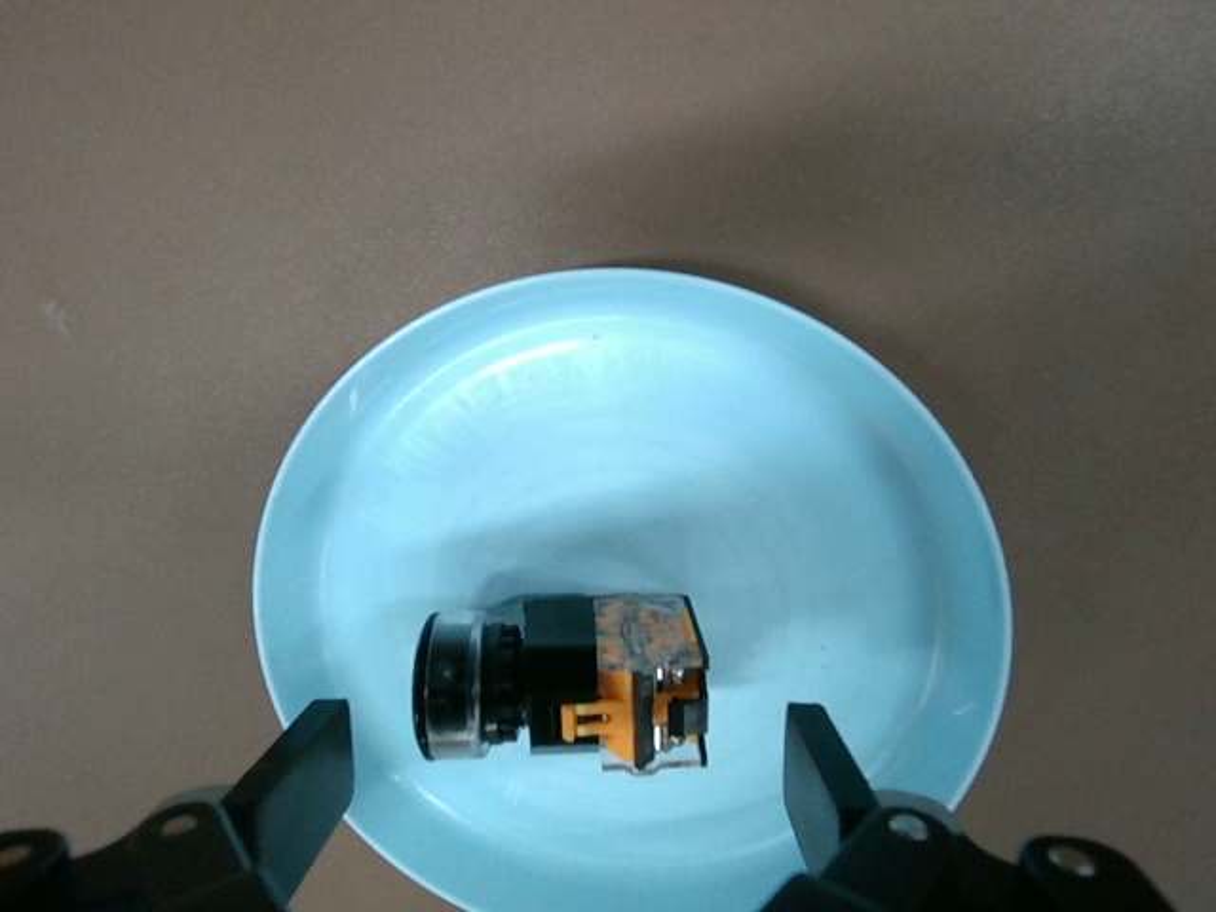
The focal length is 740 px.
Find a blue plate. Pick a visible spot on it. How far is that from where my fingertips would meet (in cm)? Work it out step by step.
Where the fingertips would meet: at (567, 742), depth ≈ 16.4 cm
Blue plate: at (589, 428), depth ≈ 17.8 cm
Ahead = object depth - fingertip depth = 17.8 - 16.4 = 1.4 cm
Right of the fingertips ≈ 0.5 cm
Down from the fingertips ≈ -7.1 cm
Distance = √(ahead² + right² + down²) = √(1.4² + 0.5² + (-7.1)²) = 7.3 cm
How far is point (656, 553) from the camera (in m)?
0.187
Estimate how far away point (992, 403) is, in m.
0.173
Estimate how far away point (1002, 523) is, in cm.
18.0
